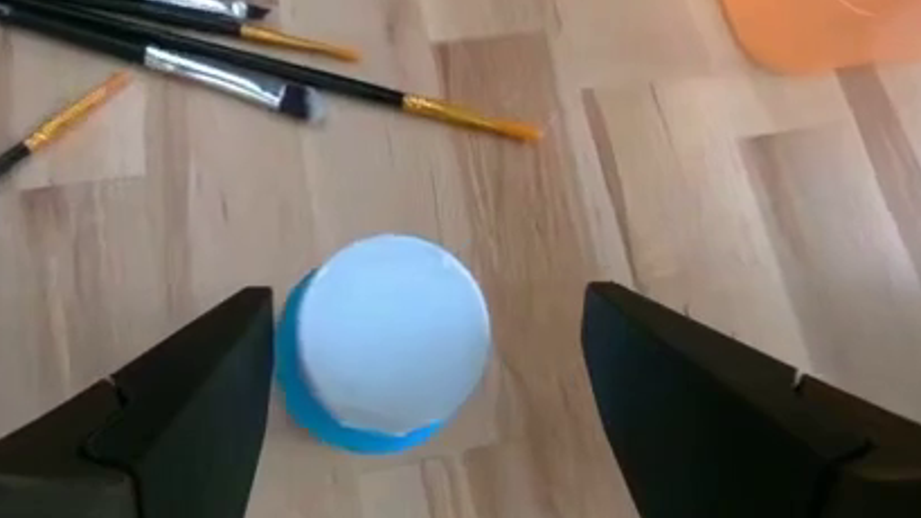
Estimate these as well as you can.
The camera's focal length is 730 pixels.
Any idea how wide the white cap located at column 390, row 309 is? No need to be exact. The white cap located at column 390, row 309: about 26 mm.
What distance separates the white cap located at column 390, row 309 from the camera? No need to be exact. Maybe 100 mm.
